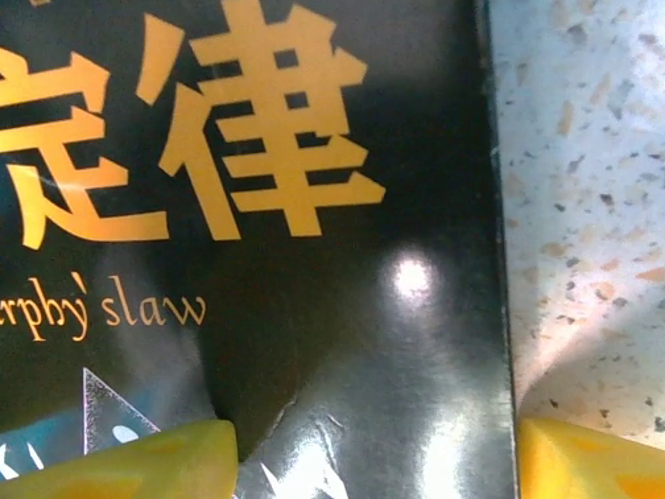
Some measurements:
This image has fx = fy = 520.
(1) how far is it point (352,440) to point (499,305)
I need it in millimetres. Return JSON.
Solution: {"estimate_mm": 35}
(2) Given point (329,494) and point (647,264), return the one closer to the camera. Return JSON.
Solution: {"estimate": "point (647,264)"}
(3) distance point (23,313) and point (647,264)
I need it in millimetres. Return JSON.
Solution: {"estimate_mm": 101}
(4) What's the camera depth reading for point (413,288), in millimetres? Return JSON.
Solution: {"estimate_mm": 68}
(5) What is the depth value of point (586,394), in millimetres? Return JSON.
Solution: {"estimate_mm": 82}
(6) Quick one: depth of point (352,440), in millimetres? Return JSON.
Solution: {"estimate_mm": 84}
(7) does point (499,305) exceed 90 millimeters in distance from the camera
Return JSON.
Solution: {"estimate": false}
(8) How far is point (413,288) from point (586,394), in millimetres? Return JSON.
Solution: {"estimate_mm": 38}
